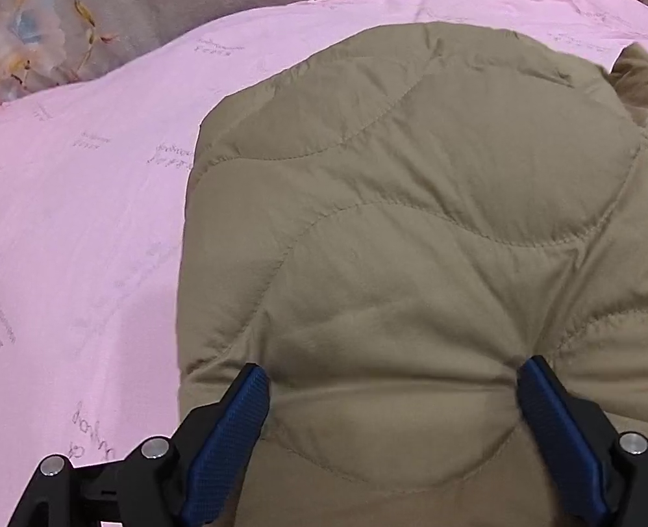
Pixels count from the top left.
[request] Is the camera more than 200 mm away from point (372,414)?
A. Yes B. No
[reply] B.
[request] Please report the distance between the lens and point (641,353).
A. 45 mm B. 165 mm C. 86 mm
[reply] C.
[request] Depth to point (571,381), please.
A. 95 mm B. 135 mm C. 67 mm D. 192 mm
[reply] A.
[request] From where this photo was taken, how far away is point (611,226)?
A. 148 mm B. 212 mm C. 303 mm D. 103 mm
[reply] D.
[request] Checking: how far is point (506,302) from point (372,414)?
A. 149 mm B. 87 mm C. 51 mm
[reply] C.
